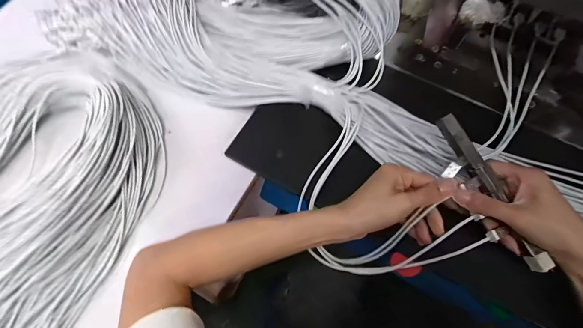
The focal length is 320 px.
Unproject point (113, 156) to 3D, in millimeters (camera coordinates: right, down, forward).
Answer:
(-242, -10, 437)

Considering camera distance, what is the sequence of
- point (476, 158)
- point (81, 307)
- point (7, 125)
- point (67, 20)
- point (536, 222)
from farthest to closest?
1. point (67, 20)
2. point (7, 125)
3. point (81, 307)
4. point (476, 158)
5. point (536, 222)

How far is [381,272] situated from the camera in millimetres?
394

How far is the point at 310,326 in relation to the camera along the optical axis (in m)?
0.569

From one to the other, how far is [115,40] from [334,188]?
17.62 inches

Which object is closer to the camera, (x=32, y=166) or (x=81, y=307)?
(x=81, y=307)

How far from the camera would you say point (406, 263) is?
1.261 ft

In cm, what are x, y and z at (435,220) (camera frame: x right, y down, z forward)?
(17.0, 6.7, 38.0)

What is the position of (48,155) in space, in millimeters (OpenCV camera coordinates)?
(-381, -13, 504)

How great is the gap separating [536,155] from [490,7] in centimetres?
24.8

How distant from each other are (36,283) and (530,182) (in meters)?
0.596

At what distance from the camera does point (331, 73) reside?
501mm

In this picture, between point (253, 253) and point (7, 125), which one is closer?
point (253, 253)

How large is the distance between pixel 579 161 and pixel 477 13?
0.933 feet

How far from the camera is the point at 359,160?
460 mm

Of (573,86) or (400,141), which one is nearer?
(400,141)

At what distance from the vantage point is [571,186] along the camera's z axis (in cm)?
42.9

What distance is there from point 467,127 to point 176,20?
0.499m

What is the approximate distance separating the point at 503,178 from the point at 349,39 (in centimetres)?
26.9

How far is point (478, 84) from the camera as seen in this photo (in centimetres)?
51.8

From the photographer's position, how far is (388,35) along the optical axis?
0.464 meters

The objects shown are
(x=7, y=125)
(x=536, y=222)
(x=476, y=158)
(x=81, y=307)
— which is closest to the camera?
(x=536, y=222)

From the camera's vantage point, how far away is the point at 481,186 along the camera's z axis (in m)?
0.370
